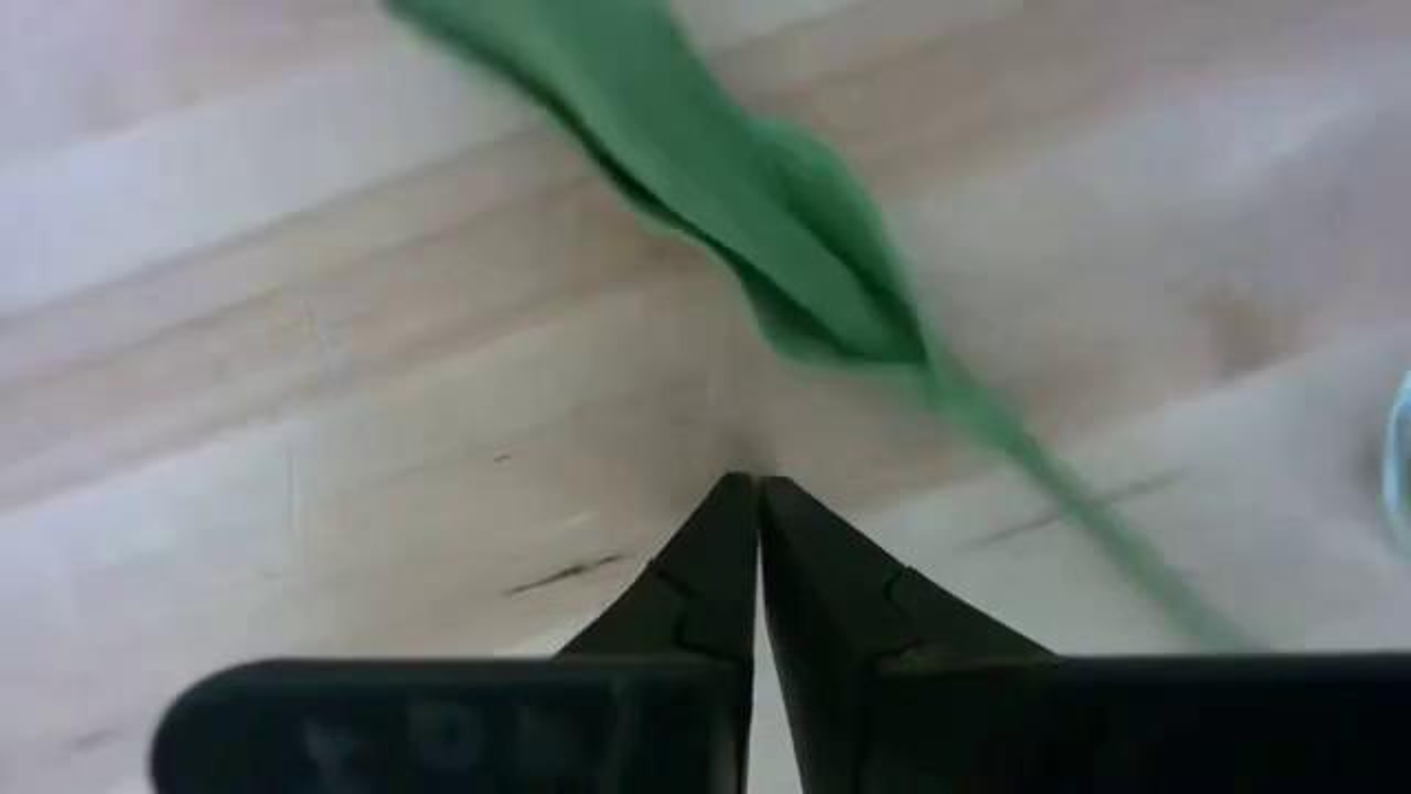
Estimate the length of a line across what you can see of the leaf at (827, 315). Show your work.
Actual span ≈ 2.1 cm
Opposite edges: (792, 356), (891, 243)
Span in pixels = √((891 − 792)² + (356 − 243)²) = 150 px
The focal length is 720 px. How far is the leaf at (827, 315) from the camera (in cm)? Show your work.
Distance from the camera = focal length × actual span ÷ span in pixels = 720 × 2.1 ÷ 150 = 10.1 cm
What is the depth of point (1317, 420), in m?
0.110
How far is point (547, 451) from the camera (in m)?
0.102
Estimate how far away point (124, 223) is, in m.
0.094
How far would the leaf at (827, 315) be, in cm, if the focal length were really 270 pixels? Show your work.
Distance from the camera = focal length × actual span ÷ span in pixels = 270 × 2.1 ÷ 150 = 3.8 cm
